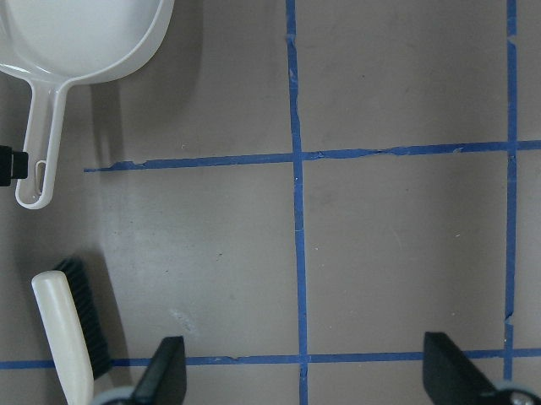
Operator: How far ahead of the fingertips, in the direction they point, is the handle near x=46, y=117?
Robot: 24.6 centimeters
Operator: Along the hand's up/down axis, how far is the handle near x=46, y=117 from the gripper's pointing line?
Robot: Up by 11.6 centimeters
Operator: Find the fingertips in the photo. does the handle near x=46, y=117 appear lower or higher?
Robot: Higher
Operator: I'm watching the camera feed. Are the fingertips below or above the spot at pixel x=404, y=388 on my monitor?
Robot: Above
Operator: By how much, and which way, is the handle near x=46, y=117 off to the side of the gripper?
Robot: Left by 23.9 centimeters
